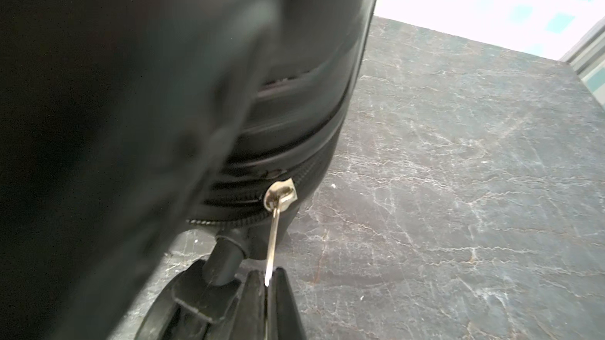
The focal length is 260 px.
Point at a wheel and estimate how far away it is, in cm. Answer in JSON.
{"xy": [159, 325], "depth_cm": 14.0}
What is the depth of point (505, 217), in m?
0.242
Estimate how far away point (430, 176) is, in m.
0.262
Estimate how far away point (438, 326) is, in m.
0.181
